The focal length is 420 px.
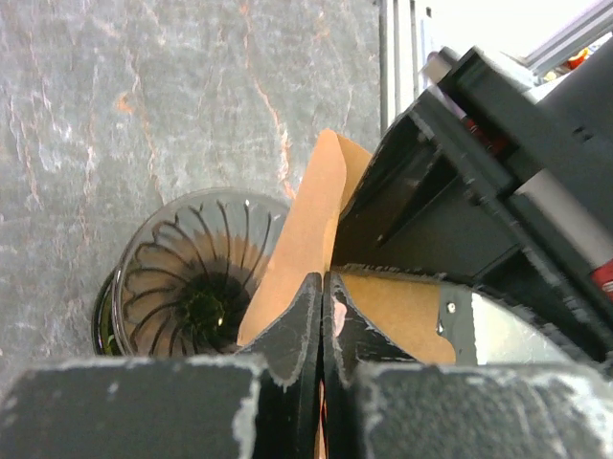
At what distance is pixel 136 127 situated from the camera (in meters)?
0.36

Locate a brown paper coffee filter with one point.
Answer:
[304,230]

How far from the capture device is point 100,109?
0.35m

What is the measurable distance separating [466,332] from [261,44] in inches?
15.11

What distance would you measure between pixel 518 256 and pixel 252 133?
0.33 m

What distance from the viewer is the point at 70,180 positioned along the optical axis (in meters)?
0.33

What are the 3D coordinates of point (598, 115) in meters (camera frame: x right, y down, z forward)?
(0.075, -0.030, 0.102)

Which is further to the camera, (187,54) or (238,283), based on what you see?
(187,54)

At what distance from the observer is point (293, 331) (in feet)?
0.30

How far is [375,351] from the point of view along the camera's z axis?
0.260ft

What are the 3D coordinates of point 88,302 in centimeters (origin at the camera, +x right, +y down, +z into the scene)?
(-15.8, 5.3, 30.7)

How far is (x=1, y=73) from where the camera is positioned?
0.33 m

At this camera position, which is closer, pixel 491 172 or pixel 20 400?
pixel 20 400

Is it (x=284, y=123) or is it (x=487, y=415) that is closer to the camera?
(x=487, y=415)

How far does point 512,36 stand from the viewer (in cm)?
67.8

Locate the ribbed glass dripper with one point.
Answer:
(174,277)

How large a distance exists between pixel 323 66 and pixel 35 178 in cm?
31.1

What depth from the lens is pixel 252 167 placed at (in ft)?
1.30

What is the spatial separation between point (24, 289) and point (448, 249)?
0.29 m
